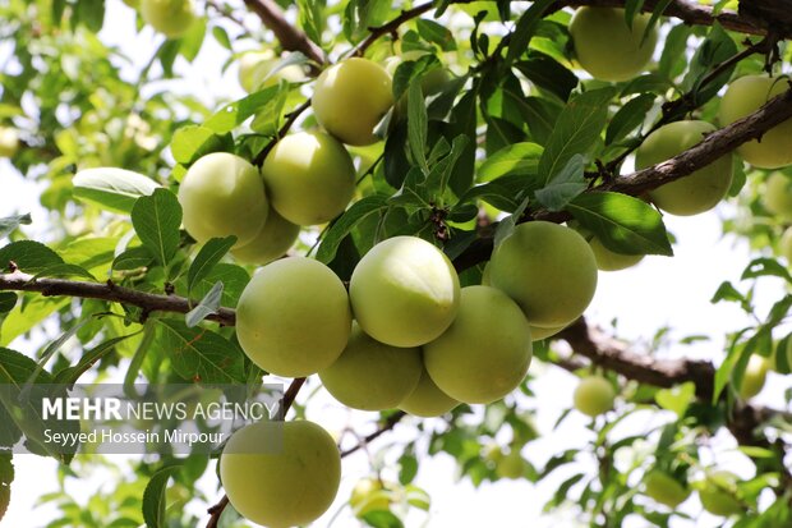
**Question:** Quick one: is the green plum at (294, 317) under 9.6 cm wide?
**Answer:** yes

**Question:** With the gripper opened to 3.7 cm, will the green leaf at (622, 223) fit between the fingers?
**Answer:** yes

**Question:** Could you estimate how far the green plum at (294, 317) is from the camera, in cm? Number only.
**Answer:** 43.5

**Question:** Depth reading at the green leaf at (622, 223), in cm? Number only.
**Answer:** 47.5

